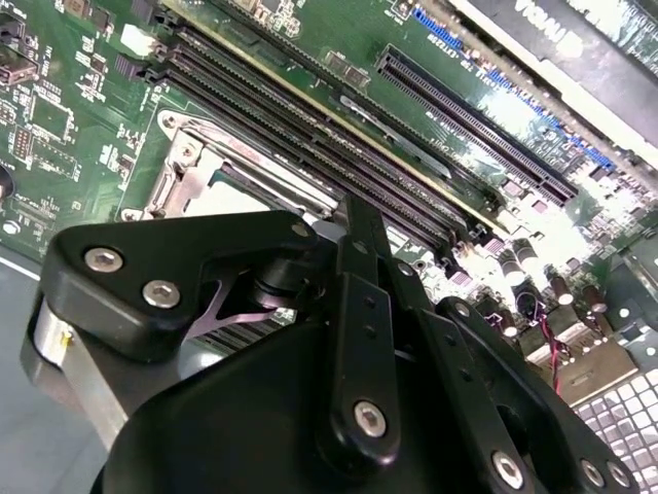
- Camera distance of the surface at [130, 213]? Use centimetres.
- around 19.6 cm
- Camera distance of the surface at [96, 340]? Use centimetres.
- around 7.2 cm
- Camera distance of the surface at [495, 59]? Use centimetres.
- around 7.7 cm
